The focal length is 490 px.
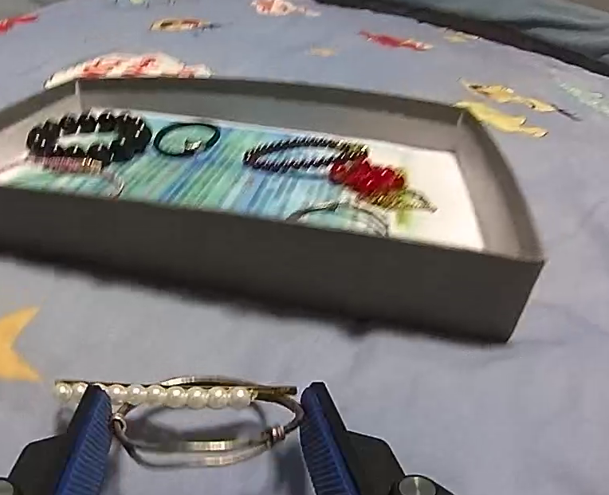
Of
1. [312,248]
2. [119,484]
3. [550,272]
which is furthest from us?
[550,272]

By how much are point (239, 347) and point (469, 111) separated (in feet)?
0.744

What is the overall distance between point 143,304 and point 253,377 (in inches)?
2.02

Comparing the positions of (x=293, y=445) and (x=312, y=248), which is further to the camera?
(x=312, y=248)

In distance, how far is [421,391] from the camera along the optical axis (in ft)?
0.475

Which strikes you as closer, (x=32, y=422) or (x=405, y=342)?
(x=32, y=422)

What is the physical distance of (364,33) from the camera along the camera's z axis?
0.786 m

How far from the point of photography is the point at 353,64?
558mm

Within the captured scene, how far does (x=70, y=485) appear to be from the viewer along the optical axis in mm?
73

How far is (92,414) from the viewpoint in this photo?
95 millimetres

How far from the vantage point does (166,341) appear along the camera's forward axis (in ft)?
0.513

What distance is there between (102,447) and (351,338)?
9.1cm

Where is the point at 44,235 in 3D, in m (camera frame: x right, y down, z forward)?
(-0.104, -0.006, 0.178)

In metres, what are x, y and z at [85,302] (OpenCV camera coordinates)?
(-0.080, 0.020, 0.167)

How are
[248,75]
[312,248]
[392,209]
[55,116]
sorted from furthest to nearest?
[248,75]
[55,116]
[392,209]
[312,248]

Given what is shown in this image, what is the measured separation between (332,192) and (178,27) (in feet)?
1.854

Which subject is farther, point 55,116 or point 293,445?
point 55,116

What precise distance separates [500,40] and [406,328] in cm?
110.1

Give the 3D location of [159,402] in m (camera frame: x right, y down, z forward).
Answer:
(-0.038, 0.042, 0.122)

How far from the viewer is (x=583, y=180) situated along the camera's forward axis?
333 mm

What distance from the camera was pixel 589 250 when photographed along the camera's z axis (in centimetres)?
24.1

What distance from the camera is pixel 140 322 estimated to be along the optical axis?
0.531ft

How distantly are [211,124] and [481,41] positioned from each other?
0.860m
